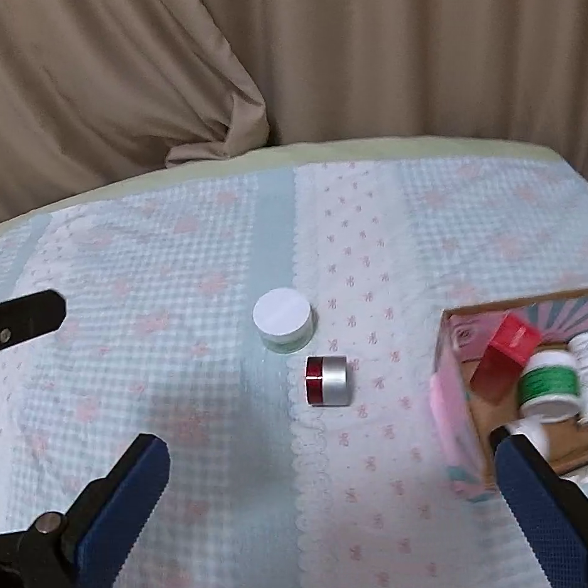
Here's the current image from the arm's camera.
From the camera's perspective, is 'to the left of the green-labelled jar at x=550, y=384' a wrong description of where the white-lidded jar at x=283, y=320 is? no
After rotating the photo 90 degrees counterclockwise, is the white-lidded jar at x=283, y=320 lower or higher than the green-labelled jar at x=550, y=384? lower
